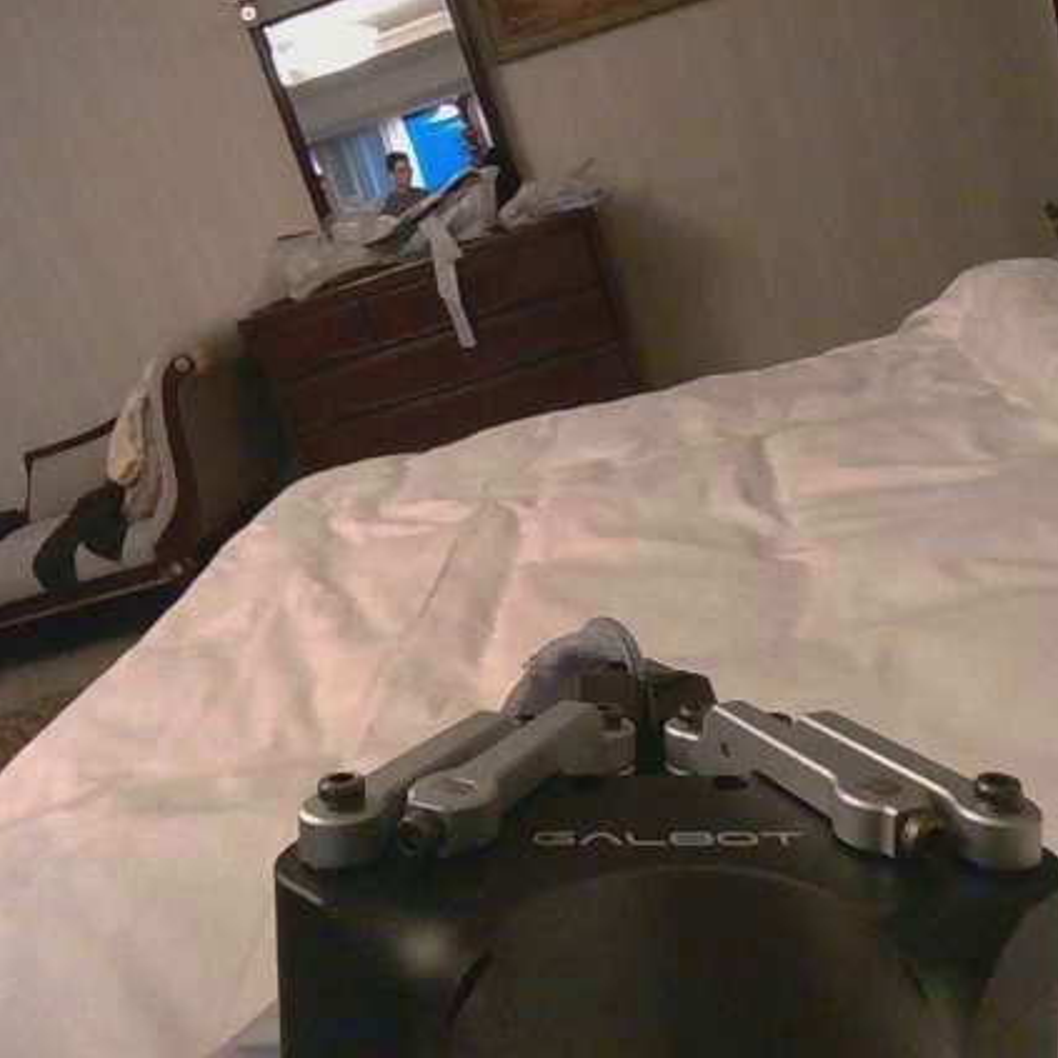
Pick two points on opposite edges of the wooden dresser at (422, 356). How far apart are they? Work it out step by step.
Actual size: about 114.0 cm
Edges: (275, 401), (615, 298)
Size in pixels = sqrt((615 - 275)^2 + (401 - 298)^2) = 355 px
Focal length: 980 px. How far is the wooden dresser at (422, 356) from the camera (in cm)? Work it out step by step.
Distance = focal length * actual size / size in pixels = 980 * 114.0 / 355 = 314.7 cm
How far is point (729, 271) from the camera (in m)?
3.459
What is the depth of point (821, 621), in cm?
71.7
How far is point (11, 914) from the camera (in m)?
0.653
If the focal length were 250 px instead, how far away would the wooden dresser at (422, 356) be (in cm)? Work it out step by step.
Distance = focal length * actual size / size in pixels = 250 * 114.0 / 355 = 80.3 cm
